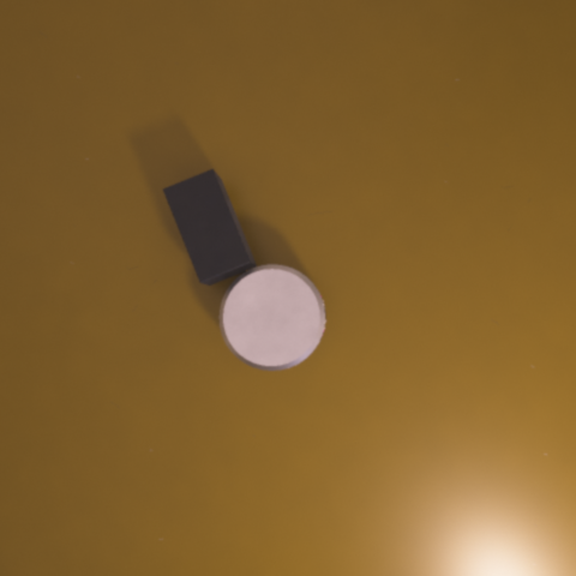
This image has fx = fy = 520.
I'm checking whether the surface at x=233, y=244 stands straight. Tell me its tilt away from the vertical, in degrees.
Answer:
90 degrees.
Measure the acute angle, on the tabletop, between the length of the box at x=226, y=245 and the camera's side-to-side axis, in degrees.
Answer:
68 degrees.
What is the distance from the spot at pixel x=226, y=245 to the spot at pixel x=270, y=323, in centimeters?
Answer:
7.2 centimetres.
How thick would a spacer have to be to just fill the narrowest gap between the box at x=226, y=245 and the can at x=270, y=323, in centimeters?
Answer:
0.5 centimetres.
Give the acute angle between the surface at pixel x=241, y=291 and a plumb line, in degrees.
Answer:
89 degrees.
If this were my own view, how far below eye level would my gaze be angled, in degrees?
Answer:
84 degrees.
